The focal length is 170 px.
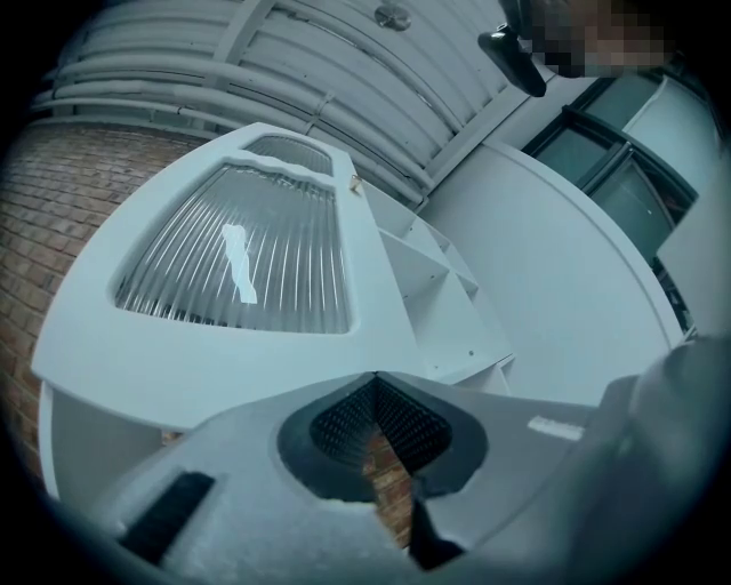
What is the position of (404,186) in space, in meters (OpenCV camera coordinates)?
(0.269, -0.787, 1.185)

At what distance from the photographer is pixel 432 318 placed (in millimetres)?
566

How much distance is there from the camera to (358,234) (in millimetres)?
191

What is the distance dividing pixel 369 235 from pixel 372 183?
120.2 centimetres

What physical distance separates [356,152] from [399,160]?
0.953 ft

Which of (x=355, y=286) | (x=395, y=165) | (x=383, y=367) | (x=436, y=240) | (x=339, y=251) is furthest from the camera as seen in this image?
(x=395, y=165)

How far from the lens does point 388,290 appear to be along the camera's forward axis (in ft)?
0.54

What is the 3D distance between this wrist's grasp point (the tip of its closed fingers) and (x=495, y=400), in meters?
0.07

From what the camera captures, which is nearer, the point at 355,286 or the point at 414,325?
the point at 355,286

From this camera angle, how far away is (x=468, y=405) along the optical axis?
0.199 ft

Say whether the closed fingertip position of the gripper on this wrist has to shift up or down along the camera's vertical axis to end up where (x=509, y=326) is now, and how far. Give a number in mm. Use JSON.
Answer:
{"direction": "down", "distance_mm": 153}

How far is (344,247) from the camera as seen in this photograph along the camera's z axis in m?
0.17

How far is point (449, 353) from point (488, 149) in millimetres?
1673

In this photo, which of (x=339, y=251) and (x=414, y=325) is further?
(x=414, y=325)

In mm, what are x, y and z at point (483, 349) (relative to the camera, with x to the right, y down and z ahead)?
(319, 165, 417)

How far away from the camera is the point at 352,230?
19.1 centimetres

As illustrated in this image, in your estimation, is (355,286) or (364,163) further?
(364,163)

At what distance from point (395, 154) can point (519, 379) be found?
1.39 metres

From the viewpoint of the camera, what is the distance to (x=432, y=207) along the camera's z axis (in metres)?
1.45

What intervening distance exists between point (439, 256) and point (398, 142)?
128.7cm

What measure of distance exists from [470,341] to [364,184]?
2.041 ft

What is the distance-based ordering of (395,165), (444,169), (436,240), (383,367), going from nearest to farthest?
1. (383,367)
2. (436,240)
3. (395,165)
4. (444,169)

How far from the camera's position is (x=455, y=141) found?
3.853 ft

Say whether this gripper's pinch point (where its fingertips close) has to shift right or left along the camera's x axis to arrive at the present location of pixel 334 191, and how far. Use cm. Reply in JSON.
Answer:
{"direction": "left", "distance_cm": 6.1}

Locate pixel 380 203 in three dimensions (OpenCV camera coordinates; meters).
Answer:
(0.045, -0.339, 0.636)

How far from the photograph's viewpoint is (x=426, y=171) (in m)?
1.39

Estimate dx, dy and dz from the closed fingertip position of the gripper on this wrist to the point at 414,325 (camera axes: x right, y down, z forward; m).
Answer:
(0.156, 0.076, 0.508)
